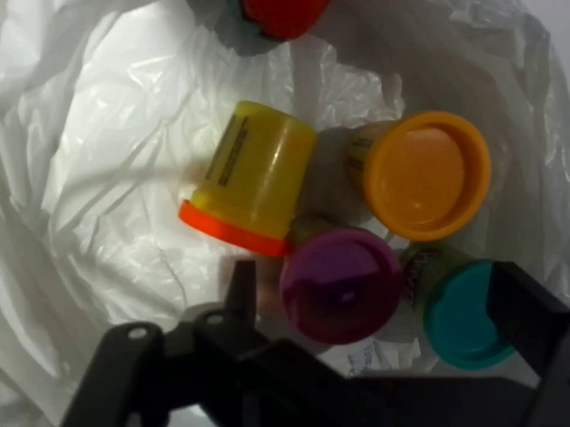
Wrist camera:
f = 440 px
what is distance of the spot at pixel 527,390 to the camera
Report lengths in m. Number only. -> 0.092
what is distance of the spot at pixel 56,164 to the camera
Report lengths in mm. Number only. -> 198
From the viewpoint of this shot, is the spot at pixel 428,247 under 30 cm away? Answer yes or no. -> Yes.
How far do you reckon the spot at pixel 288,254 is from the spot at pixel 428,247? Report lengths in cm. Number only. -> 8.5
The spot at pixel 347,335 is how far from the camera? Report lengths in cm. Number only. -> 18.5
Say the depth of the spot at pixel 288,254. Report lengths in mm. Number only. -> 184
